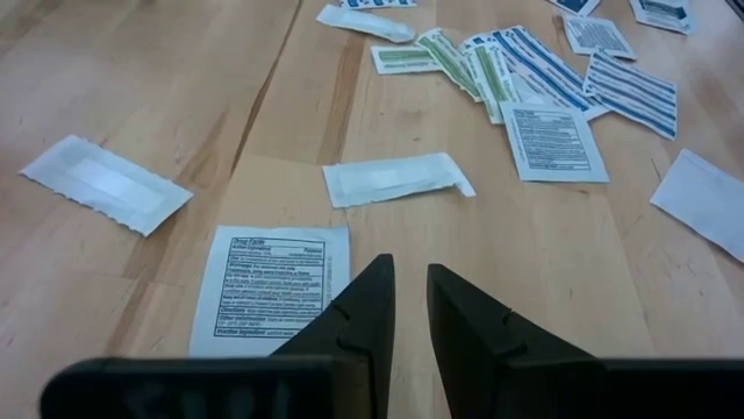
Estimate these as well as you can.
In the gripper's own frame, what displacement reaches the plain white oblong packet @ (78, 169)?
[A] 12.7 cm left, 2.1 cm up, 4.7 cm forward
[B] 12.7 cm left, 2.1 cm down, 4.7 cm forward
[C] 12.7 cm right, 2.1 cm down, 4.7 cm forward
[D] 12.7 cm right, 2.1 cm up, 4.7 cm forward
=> A
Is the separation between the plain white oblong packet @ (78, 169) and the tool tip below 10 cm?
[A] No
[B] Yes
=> A
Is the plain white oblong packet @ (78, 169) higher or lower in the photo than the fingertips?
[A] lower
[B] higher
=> B
